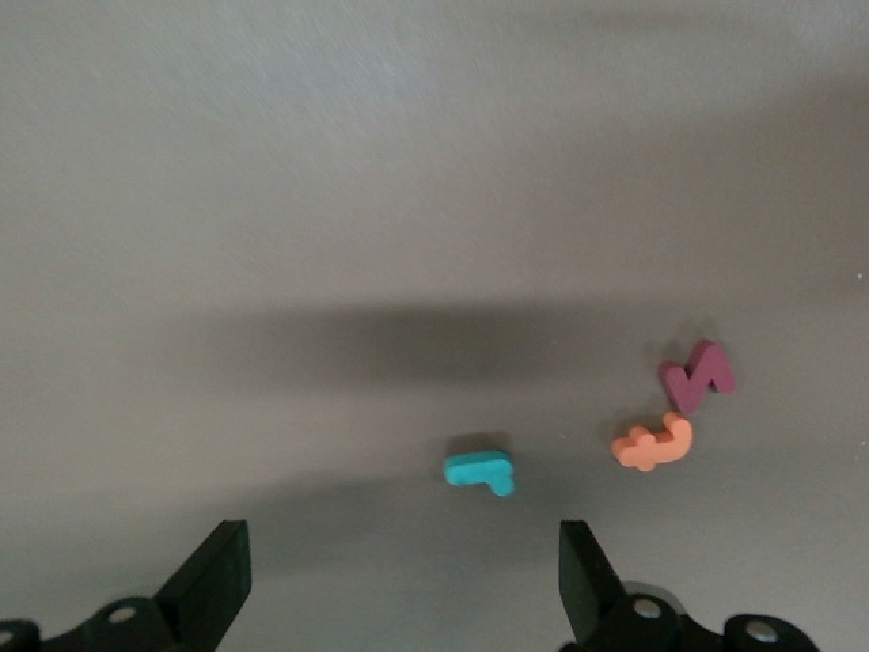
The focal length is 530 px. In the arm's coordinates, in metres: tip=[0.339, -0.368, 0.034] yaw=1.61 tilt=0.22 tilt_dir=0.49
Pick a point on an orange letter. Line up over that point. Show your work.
Orange letter: pixel (653, 443)
Where the gripper would land: (400, 455)
Error right in the picture ≈ 0.101 m
Error up in the picture ≈ 0.002 m
Picture right, in the arm's axes = (cos(yaw), sin(yaw)) = (cos(1.61), sin(1.61)) = (-0.039, 0.999)
Picture up, in the arm's axes = (-sin(yaw), cos(yaw)) = (-0.999, -0.039)
Move = error right · picture right + error up · picture up = 0.101 · (-0.039, 0.999) + 0.002 · (-0.999, -0.039) = (-0.006, 0.101) m
Target = tip + move = (0.339, -0.368) + (-0.006, 0.101) = (0.333, -0.267) m
Distance to move = √((-0.006)² + 0.101²) = 0.101 m
Lined up before moving (within 0.02 m)? 0.101 ≥ 0.02, so no
